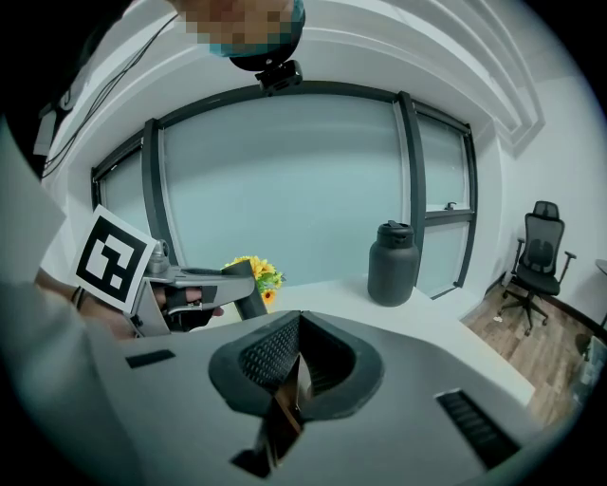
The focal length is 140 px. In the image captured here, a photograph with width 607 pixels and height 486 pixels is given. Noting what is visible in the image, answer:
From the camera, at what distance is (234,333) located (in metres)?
0.07

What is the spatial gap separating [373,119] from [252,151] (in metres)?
0.77

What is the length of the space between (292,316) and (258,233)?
763mm

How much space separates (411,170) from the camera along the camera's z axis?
73.3 cm

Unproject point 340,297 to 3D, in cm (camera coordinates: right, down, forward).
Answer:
(12.4, 17.7, 41.8)

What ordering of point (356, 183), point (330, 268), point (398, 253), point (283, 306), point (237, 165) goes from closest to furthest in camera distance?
point (398, 253) < point (283, 306) < point (237, 165) < point (356, 183) < point (330, 268)

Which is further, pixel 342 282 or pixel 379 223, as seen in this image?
pixel 379 223

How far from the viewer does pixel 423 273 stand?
96.5 cm

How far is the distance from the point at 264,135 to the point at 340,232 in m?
0.72

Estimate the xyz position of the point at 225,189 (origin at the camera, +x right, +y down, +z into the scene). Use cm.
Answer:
(-43.0, -28.9, 73.7)

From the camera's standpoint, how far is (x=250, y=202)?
2.522ft

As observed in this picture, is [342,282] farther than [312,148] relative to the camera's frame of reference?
No

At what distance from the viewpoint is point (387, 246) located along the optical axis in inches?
12.59

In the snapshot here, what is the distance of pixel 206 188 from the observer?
2.375 feet

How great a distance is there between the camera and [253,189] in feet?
2.47

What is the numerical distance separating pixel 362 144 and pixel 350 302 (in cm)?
85.9

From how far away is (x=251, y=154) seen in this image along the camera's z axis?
0.70 metres
